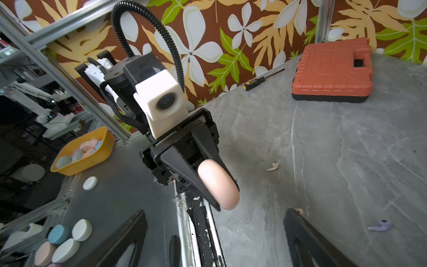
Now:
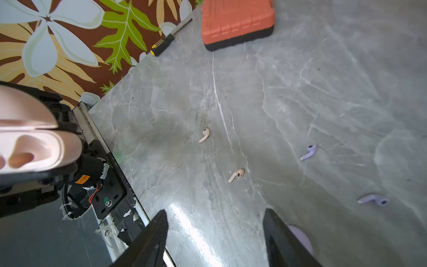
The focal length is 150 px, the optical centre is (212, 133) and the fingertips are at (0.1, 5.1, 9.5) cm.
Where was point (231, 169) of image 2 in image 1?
[291, 205]
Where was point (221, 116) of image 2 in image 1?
[292, 156]
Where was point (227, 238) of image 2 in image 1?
[273, 260]
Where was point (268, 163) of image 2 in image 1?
[330, 216]
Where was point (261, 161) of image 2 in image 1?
[323, 211]
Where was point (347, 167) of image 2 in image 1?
out of view
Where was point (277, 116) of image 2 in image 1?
[351, 179]
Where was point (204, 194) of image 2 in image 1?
[261, 214]
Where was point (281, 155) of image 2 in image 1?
[347, 215]
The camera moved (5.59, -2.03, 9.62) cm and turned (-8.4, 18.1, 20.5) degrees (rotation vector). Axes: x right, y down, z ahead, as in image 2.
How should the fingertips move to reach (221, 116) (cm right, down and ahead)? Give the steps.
Match in image 1: (292, 156)
Lens distortion: small
With the camera's turn undone = (292, 156) rotated by (8.4, -18.1, -20.5) degrees = (238, 114)
Shift in x = 238 - 221 = 17 px
Pixels from centre = 238 - 212 = 26 px
Depth = (focal length * move right - pixels from centre * move ahead) / shift = (150 * 5.59 - 26 * 9.62) / 17 = (838.5 - 250.12) / 17 = 588.38 / 17 = 34.6 cm
Right of the camera ≈ 2.0 cm
Down from the camera ≈ -3.7 cm
From the fingertips = (right, down, depth) - fingertips = (2.0, -3.7, 34.6) - (0.1, 5.1, 9.5) = (1.9, -8.8, 25.1) cm
Is that point where the fingertips would close? no
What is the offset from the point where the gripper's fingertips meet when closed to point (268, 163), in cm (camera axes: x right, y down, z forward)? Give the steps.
Match in image 1: (330, 216)
Lens distortion: small, but non-square pixels can throw off triangulation
Depth ≈ 27.4 cm
Right of the camera ≈ 10.2 cm
Down from the camera ≈ 5.2 cm
From the fingertips = (right, down, depth) - fingertips = (10.2, 5.2, 27.4) - (0.1, 5.1, 9.5) = (10.1, 0.1, 17.9) cm
Is that point where the fingertips would close? no
